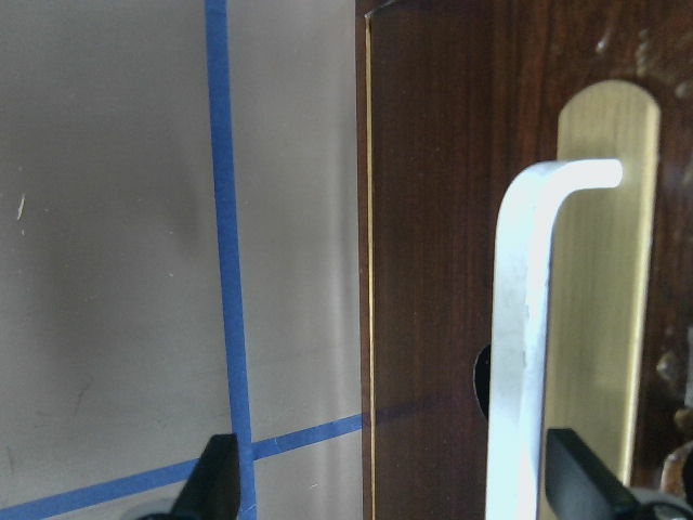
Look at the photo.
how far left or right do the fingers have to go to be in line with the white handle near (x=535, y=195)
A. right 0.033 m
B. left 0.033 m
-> A
